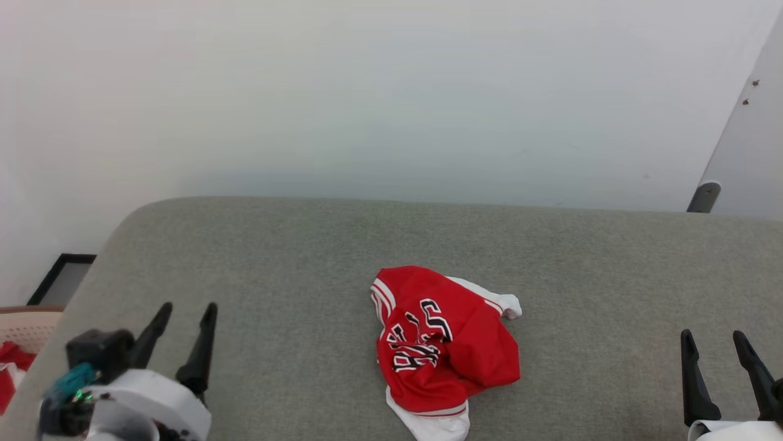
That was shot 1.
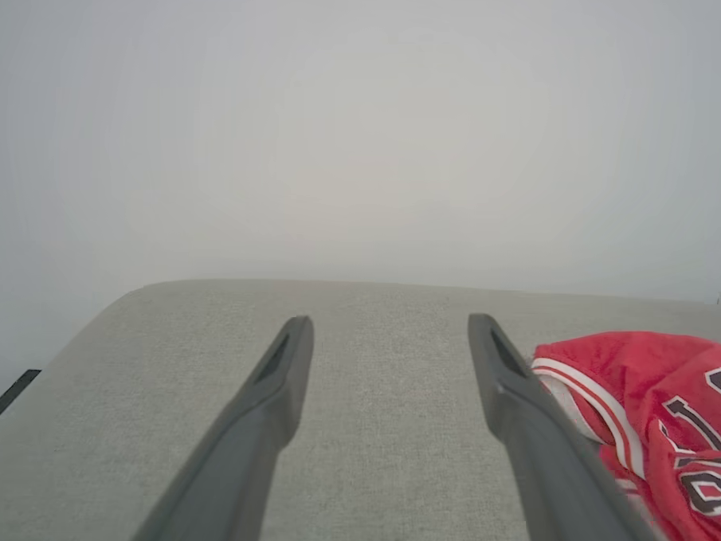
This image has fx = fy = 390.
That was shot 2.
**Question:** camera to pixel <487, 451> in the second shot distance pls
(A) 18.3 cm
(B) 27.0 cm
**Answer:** (B)

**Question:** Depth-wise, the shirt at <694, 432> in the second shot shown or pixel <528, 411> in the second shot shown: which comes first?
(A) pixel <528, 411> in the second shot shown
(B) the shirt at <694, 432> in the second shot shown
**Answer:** (A)

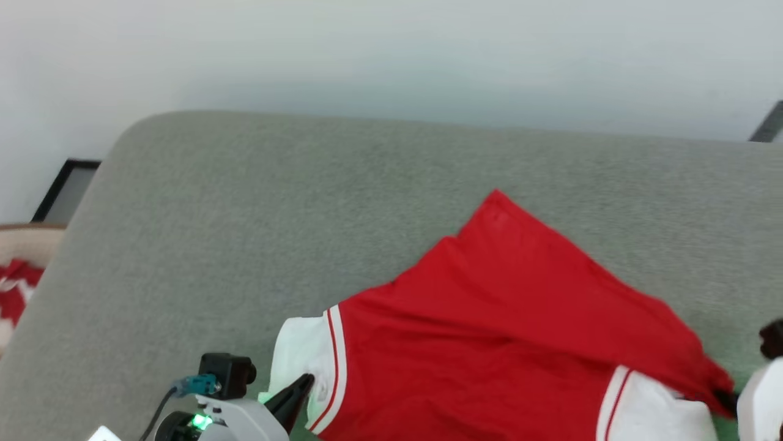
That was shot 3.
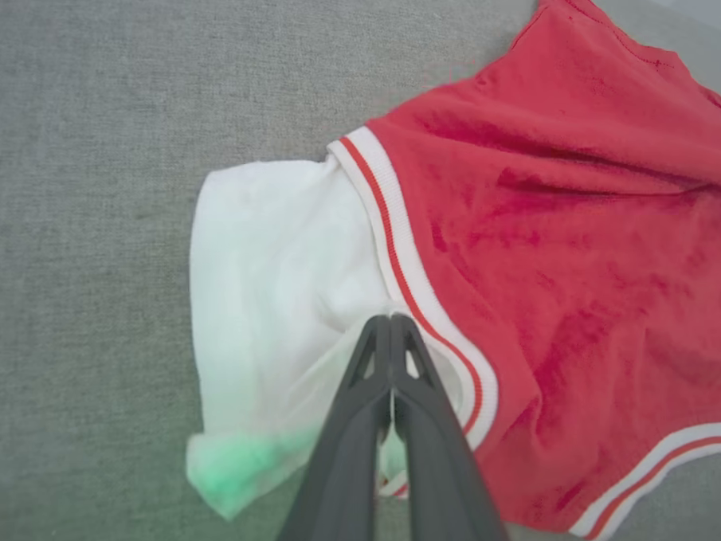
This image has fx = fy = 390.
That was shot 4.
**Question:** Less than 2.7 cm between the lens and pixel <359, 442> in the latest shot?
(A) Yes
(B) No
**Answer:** (B)

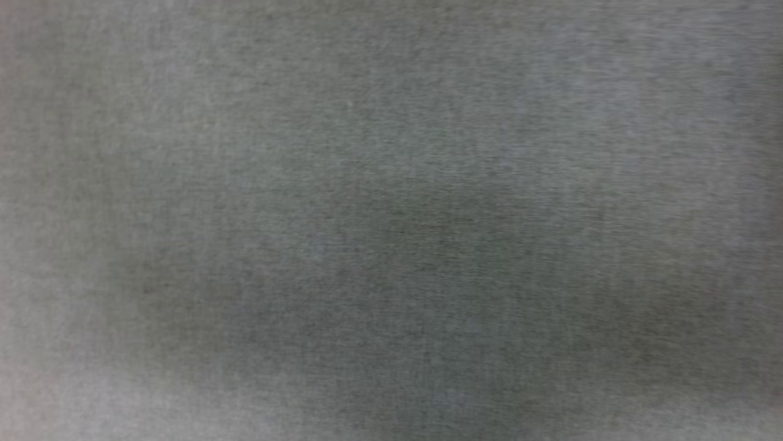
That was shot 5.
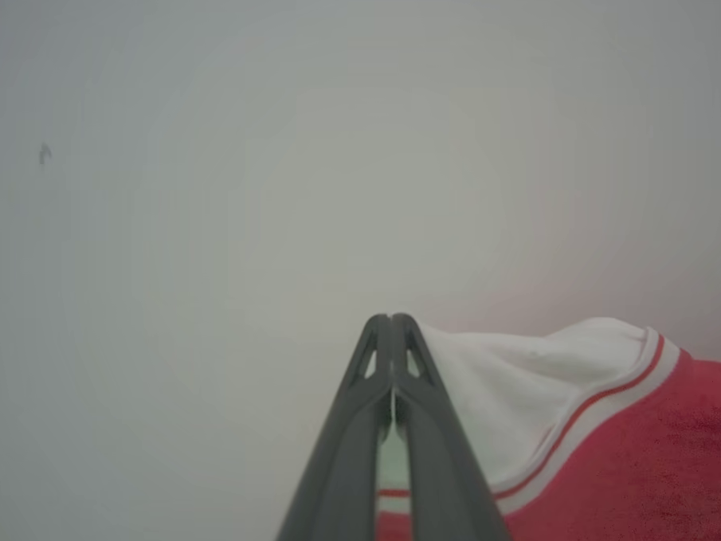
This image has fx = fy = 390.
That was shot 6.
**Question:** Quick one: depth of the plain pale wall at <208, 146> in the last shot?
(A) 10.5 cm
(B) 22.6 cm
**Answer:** (B)

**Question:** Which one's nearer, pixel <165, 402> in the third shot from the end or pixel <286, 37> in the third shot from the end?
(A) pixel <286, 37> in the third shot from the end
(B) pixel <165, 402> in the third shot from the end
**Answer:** (B)

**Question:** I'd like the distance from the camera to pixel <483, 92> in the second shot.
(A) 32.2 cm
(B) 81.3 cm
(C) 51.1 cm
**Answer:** (C)

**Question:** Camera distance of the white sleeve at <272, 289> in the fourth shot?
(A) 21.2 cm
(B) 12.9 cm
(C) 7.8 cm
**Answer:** (B)

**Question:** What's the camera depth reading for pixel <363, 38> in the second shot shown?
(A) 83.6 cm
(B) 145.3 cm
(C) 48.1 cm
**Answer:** (C)

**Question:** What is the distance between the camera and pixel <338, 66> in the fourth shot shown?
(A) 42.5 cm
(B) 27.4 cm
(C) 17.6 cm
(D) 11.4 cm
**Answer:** (C)

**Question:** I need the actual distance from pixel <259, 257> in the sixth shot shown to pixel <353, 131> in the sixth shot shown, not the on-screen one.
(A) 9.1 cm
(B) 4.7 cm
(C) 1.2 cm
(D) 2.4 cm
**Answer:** (A)

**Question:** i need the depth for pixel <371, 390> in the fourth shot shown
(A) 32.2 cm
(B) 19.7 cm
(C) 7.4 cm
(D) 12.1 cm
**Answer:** (C)

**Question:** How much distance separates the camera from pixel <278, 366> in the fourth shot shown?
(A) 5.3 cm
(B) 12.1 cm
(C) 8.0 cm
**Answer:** (B)

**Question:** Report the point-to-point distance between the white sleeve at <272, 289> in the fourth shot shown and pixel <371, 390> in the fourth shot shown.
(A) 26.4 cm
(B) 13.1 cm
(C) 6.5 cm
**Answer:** (C)

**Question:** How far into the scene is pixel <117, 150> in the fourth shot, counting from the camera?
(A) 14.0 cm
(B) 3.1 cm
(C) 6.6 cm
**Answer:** (A)

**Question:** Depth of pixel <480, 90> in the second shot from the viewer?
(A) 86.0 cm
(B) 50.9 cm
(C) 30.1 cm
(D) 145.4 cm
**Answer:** (B)

